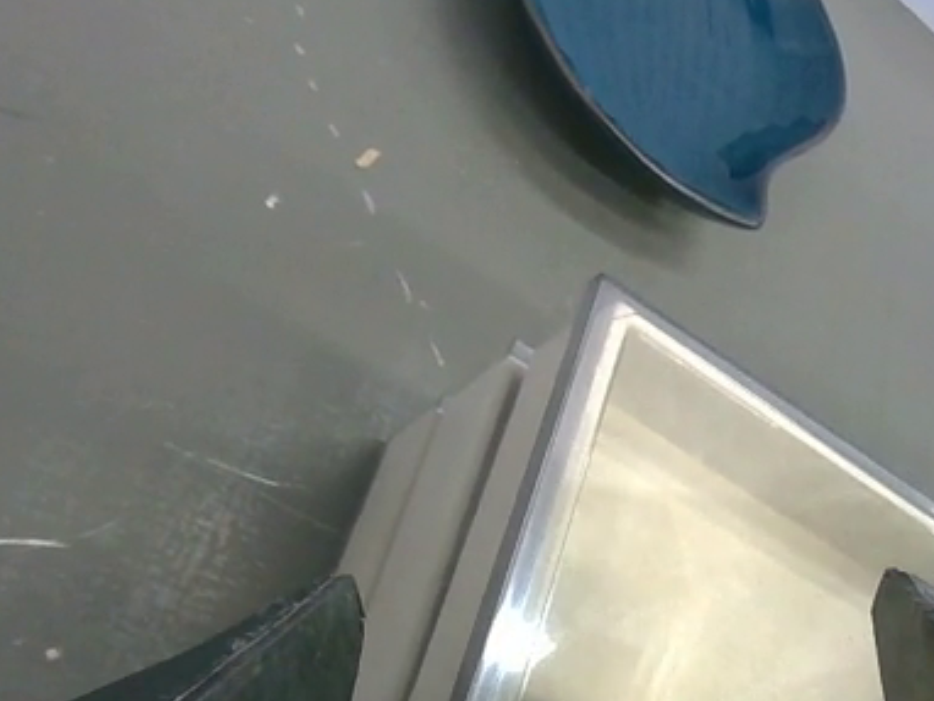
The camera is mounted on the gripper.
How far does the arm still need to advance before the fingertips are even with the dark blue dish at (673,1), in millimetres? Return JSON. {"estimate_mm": 302}
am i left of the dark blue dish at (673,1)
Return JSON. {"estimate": true}
